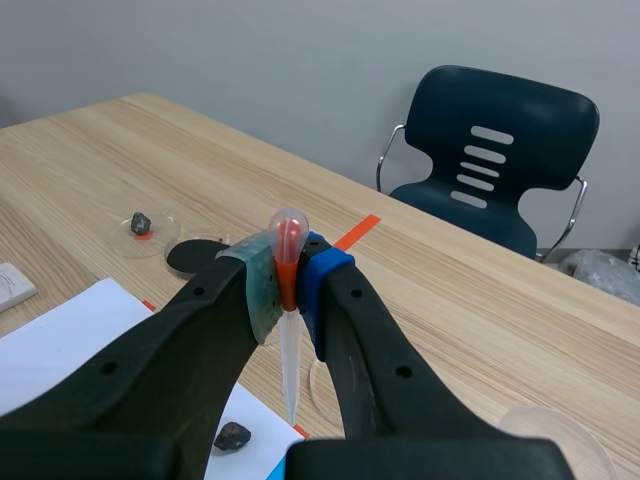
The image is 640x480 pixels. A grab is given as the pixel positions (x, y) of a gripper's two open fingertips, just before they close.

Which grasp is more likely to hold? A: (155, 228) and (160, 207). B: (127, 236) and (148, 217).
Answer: B

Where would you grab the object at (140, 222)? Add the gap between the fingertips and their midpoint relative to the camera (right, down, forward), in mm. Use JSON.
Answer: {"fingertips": [[123, 231], [158, 222]], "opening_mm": 45, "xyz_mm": [-249, -15, 526]}

